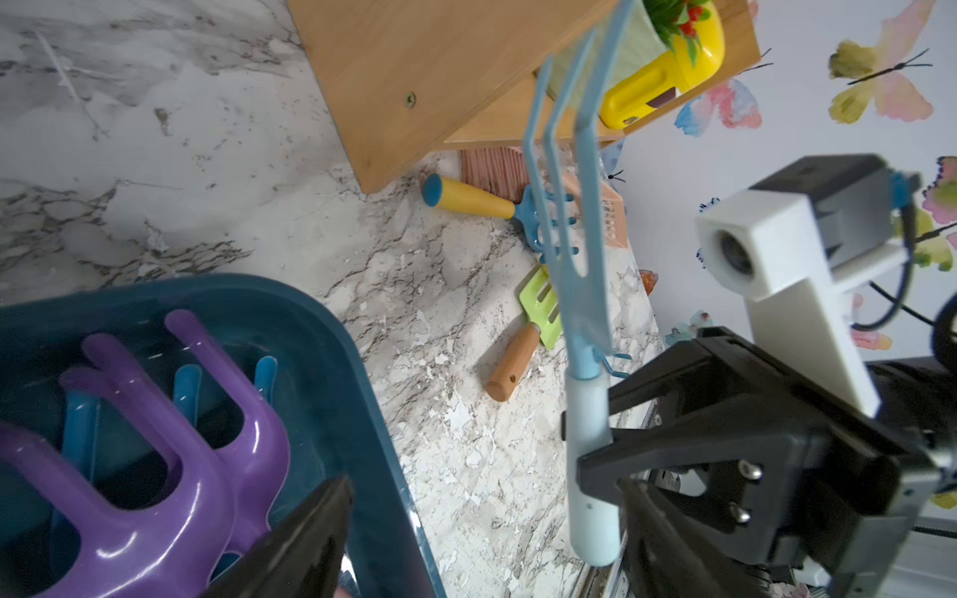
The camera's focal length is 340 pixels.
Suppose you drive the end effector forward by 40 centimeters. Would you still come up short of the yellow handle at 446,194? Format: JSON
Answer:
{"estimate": false}
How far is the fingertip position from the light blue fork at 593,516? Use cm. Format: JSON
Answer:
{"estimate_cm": 6.7}
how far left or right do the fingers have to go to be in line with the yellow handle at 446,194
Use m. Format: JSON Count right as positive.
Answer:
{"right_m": -0.029}
